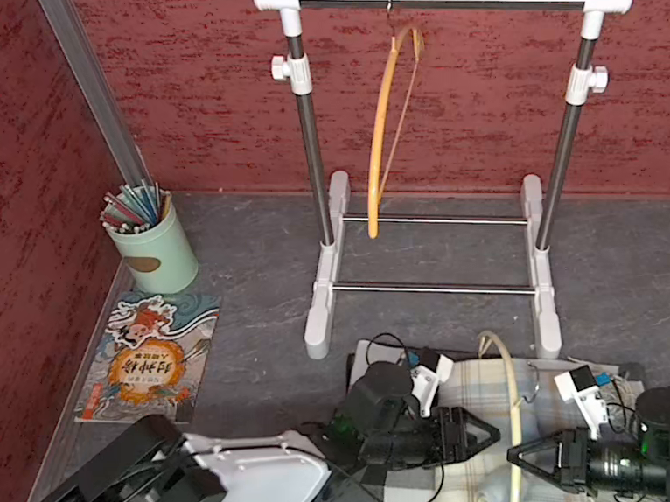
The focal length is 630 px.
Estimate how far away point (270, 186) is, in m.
1.256
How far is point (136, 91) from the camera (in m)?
1.091
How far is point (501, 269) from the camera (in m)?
1.127
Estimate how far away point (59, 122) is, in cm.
98.1
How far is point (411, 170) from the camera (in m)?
1.229
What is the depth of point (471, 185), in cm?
125.9
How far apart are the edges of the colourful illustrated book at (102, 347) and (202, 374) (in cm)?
16.8
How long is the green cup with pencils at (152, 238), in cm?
19.3
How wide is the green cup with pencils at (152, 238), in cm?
11.3
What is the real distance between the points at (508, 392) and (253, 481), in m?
0.378
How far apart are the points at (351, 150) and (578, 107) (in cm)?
47.5
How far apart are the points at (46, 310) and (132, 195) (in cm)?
21.6
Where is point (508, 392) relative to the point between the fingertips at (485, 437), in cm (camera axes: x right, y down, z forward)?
2.9, -6.3, -1.4
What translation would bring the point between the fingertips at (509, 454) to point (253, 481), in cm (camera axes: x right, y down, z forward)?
-25.3, -5.3, -24.1
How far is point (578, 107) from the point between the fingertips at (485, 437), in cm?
45.7
